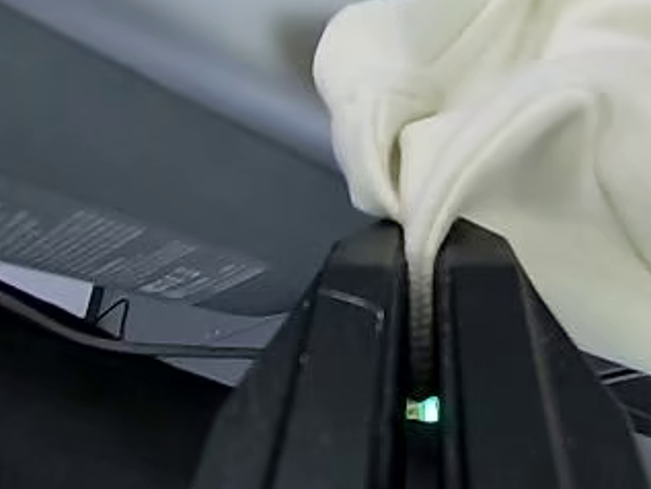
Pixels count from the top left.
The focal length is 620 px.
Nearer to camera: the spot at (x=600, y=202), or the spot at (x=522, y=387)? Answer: The spot at (x=522, y=387)
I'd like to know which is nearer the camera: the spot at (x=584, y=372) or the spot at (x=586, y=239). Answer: The spot at (x=584, y=372)
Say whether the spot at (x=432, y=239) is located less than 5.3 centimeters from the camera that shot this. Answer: No
